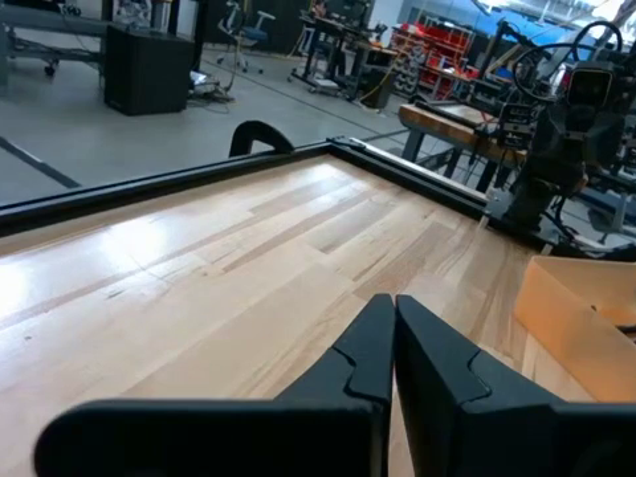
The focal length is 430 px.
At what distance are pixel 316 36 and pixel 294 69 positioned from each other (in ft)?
1.402

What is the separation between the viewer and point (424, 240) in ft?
1.872

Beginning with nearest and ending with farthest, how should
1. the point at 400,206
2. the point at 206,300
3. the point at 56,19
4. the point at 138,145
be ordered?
the point at 206,300, the point at 400,206, the point at 138,145, the point at 56,19

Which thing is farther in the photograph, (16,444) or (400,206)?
(400,206)

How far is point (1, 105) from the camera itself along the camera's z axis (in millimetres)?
2668

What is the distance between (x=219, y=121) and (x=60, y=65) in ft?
4.484

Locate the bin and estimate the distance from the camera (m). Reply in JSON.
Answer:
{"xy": [584, 330], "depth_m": 0.366}

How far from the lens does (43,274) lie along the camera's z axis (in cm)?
33.5

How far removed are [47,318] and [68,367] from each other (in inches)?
1.88

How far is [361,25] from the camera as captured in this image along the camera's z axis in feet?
14.615

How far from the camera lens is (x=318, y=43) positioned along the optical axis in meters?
4.819

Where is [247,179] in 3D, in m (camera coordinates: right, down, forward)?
(-0.093, -0.079, 0.591)

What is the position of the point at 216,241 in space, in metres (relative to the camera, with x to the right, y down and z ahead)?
(-0.098, 0.003, 0.433)

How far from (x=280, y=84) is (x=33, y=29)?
232.9 centimetres

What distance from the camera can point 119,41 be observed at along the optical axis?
295.7 cm

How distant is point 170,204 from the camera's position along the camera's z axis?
0.472m

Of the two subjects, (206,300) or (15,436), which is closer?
(15,436)

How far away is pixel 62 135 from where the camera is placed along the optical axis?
2.519 m
